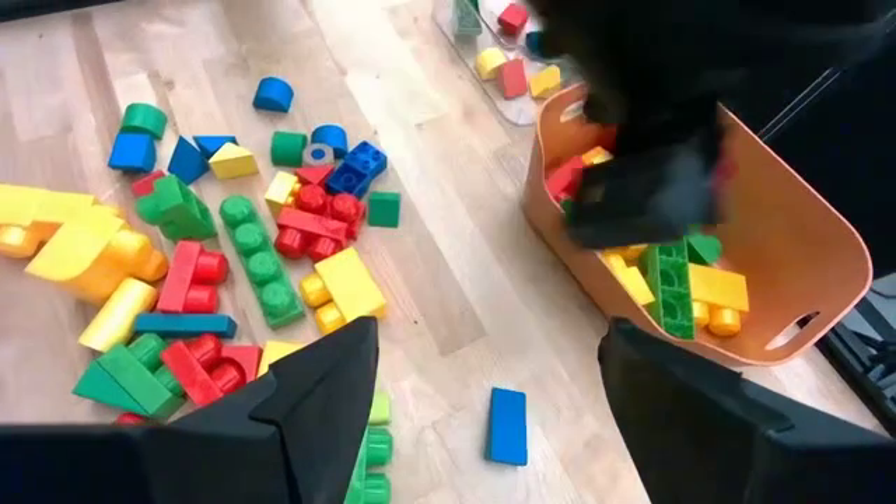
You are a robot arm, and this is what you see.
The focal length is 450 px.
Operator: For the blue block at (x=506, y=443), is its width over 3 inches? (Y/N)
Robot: N
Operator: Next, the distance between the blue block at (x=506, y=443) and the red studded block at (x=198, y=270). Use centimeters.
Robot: 29.4 centimeters
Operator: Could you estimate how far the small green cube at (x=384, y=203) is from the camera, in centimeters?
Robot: 44.9 centimeters
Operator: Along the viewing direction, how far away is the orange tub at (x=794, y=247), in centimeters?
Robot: 41.3 centimeters
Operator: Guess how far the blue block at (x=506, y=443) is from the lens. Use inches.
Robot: 14.1 inches
